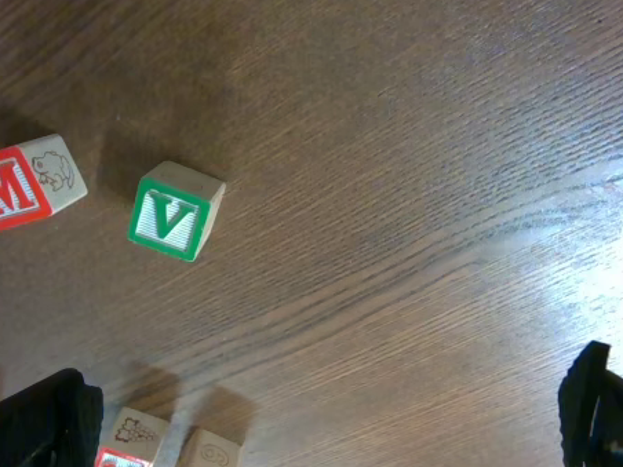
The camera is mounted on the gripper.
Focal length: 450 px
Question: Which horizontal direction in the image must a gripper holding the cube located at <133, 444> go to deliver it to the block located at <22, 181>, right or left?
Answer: left

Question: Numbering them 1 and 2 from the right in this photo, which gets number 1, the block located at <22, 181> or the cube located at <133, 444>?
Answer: the cube

